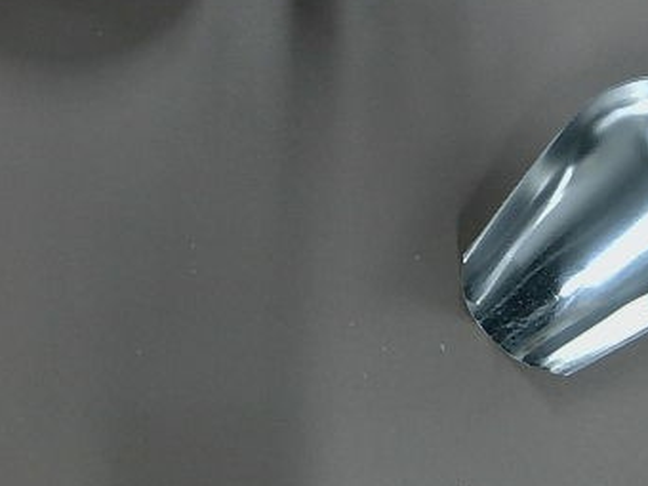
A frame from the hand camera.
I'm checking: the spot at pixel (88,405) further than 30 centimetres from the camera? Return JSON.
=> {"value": true}
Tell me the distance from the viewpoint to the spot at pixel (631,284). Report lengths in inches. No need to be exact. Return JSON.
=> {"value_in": 15}
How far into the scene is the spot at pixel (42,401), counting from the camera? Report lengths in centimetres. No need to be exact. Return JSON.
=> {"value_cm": 42}
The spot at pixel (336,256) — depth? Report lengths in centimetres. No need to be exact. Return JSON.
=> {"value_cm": 42}
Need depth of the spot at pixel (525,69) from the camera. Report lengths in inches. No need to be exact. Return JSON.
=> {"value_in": 17}
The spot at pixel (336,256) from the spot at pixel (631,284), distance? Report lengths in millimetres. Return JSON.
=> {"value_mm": 135}
